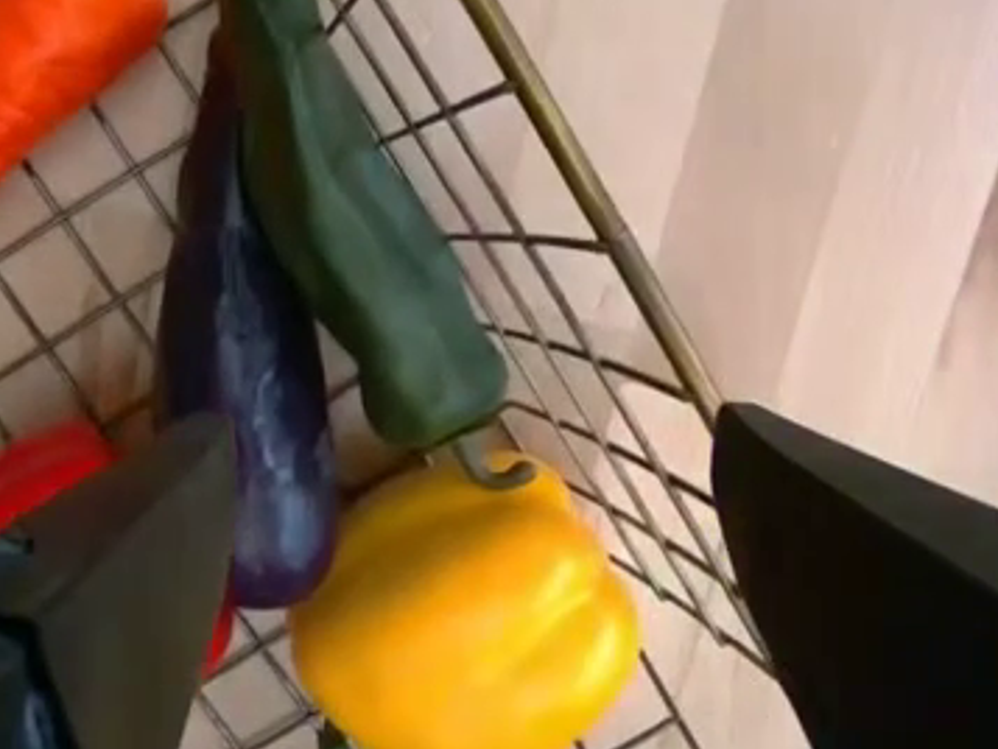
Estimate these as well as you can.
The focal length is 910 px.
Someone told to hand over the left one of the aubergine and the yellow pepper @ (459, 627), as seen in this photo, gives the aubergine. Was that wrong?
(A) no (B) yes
(A) no

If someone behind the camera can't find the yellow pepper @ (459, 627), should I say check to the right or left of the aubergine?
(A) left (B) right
(B) right

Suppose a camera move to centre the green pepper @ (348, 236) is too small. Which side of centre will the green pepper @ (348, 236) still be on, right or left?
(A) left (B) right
(A) left

